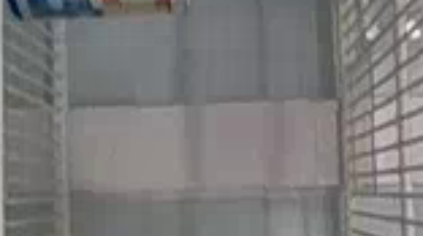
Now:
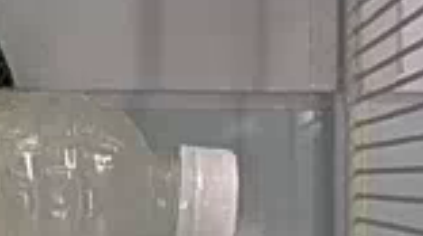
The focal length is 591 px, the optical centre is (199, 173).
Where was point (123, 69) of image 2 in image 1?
[175, 173]
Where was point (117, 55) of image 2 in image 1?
[170, 163]
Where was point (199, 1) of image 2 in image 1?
[230, 120]
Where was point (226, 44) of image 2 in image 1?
[252, 152]
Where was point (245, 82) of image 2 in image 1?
[267, 181]
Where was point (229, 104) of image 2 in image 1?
[256, 197]
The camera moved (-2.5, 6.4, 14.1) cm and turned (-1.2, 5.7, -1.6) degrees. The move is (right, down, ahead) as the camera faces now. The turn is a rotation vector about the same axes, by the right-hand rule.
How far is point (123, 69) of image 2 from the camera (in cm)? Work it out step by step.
In image 1: (175, 173)
Lens distortion: small
With the camera's turn undone = (175, 173) rotated by (1.2, -5.7, 1.6) degrees = (116, 159)
Parallax in y = 159 - 69 = 90 px
Pixels from centre = 159 - 173 = -14 px
Depth = (focal length * move down - pixels from centre * move ahead) / parallax = (591 * 6.4 - (-14) * 14.1) / 90 = (3782.4 - (-197.4)) / 90 = 3979.8 / 90 = 44.2 cm
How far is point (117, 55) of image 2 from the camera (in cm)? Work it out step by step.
In image 1: (170, 163)
Lens distortion: small
With the camera's turn undone = (170, 163) rotated by (1.2, -5.7, 1.6) degrees = (111, 149)
Parallax in y = 149 - 55 = 94 px
Pixels from centre = 149 - 173 = -24 px
Depth = (focal length * move down - pixels from centre * move ahead) / parallax = (591 * 6.4 - (-24) * 14.1) / 94 = (3782.4 - (-338.4)) / 94 = 4120.8 / 94 = 43.8 cm
